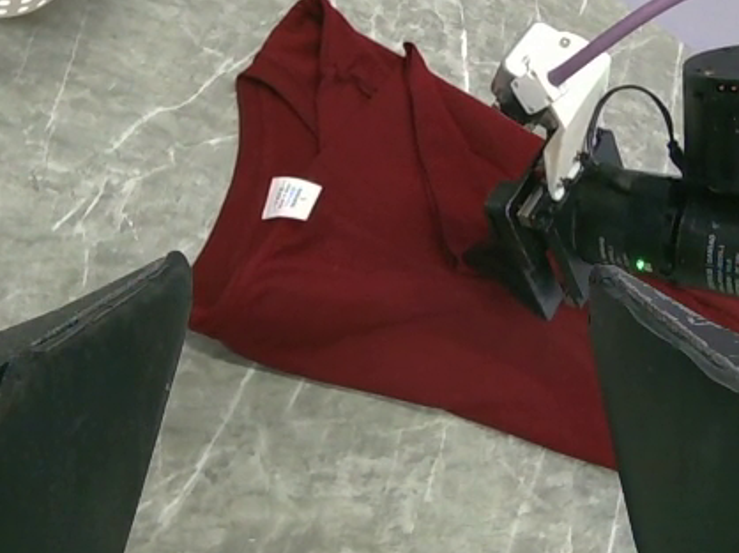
What's the approach distance from the fingertips to the t-shirt near (352, 292)? Tell me briefly.

Estimated 14.9 centimeters.

Should the jaws be shifted right to match up with the t-shirt near (352, 292)? Answer yes or no.

no

Looking down from my wrist, is the small white label near (294, 198) off to my left? Answer yes or no.

yes

How far in the gripper's pointing direction does the small white label near (294, 198) lie beyond the fingertips? Tell me briefly.

19.4 centimeters.

